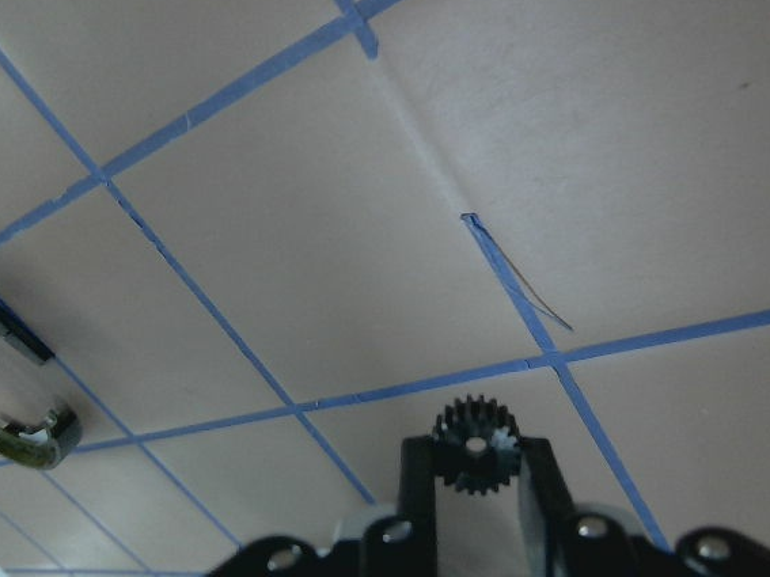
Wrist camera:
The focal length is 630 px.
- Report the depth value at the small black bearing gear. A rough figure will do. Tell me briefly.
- 15 centimetres or so.
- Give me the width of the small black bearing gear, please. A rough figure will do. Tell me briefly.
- Close to 2 centimetres.
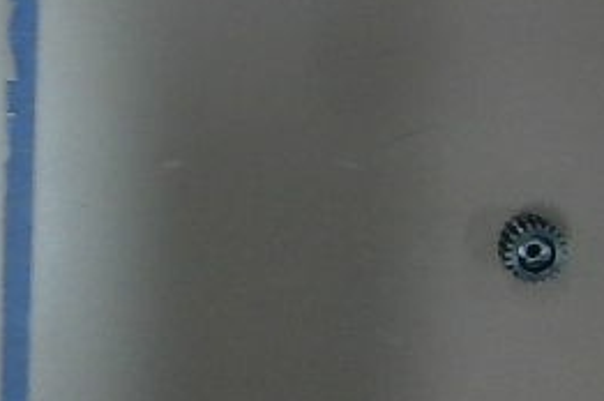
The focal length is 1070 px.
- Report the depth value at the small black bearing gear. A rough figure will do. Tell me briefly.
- 37 centimetres or so.
